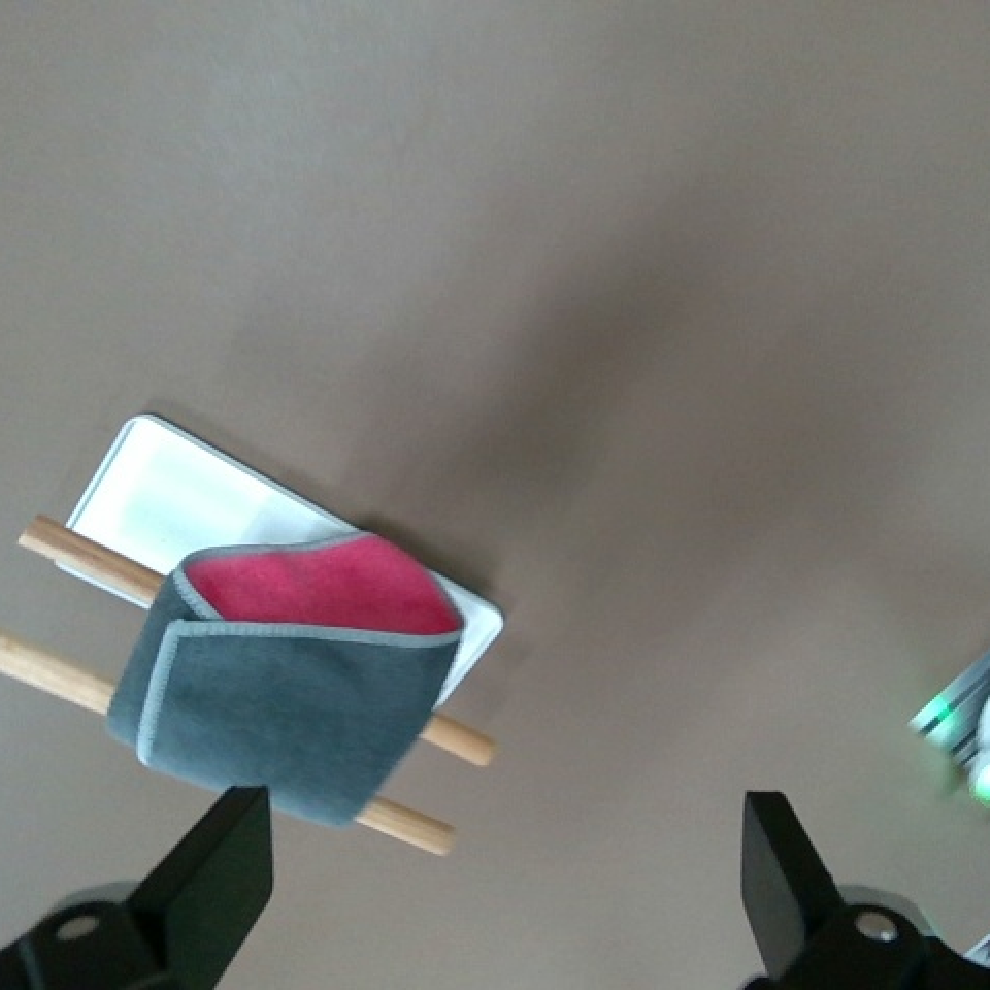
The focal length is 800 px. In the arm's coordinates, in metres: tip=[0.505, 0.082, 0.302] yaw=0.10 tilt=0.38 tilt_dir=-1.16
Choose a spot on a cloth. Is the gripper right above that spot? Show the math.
Cloth: pixel (287, 669)
Spot straight below the gripper: (472, 373)
Error right in the image ≈ -0.094 m
Error up in the image ≈ -0.097 m
Image right, in the arm's axes = (cos(yaw), sin(yaw)) = (cos(0.10), sin(0.10)) = (0.995, 0.100)
Image up, in the arm's axes = (-sin(yaw), cos(yaw)) = (-0.100, 0.995)
Move = error right · image right + error up · image up = -0.094 · (0.995, 0.100) + (-0.097) · (-0.100, 0.995) = (-0.084, -0.106) m
Target = tip + move = (0.505, 0.082) + (-0.084, -0.106) = (0.421, -0.024) m
Distance to move = √((-0.084)² + (-0.106)²) = 0.135 m
Lined up (within 0.02 m)? 0.135 ≥ 0.02, so no
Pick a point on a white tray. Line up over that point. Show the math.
White tray: pixel (168, 496)
Spot straight below the gripper: (472, 373)
Error right in the image ≈ -0.174 m
Error up in the image ≈ -0.058 m
Image right, in the arm's axes = (cos(yaw), sin(yaw)) = (cos(0.10), sin(0.10)) = (0.995, 0.100)
Image up, in the arm's axes = (-sin(yaw), cos(yaw)) = (-0.100, 0.995)
Move = error right · image right + error up · image up = -0.174 · (0.995, 0.100) + (-0.058) · (-0.100, 0.995) = (-0.167, -0.075) m
Target = tip + move = (0.505, 0.082) + (-0.167, -0.075) = (0.338, 0.007) m
Distance to move = √((-0.167)² + (-0.075)²) = 0.183 m
Lined up already (within 0.02 m)? 0.183 ≥ 0.02, so no
